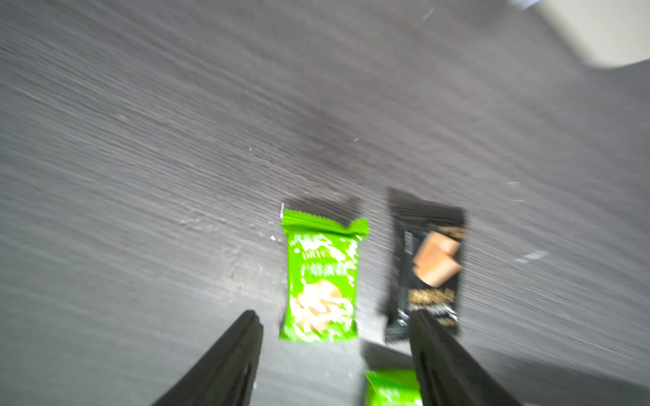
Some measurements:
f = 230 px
1. Is the black packet located at (423, 217) right or left of the gripper's fingertips from this viewpoint?
right
2. What horizontal direction, left or right, takes the black packet located at (423, 217) to the green packet located at (321, 244) in this picture?
left
3. Would going 0.023 m forward take the gripper's fingertips beyond the green packet located at (321, 244)? Reply YES or NO.
NO
4. Would the gripper fingertips overshoot the black packet located at (423, 217) given a forward move of 0.03 m? Reply YES or NO.
NO
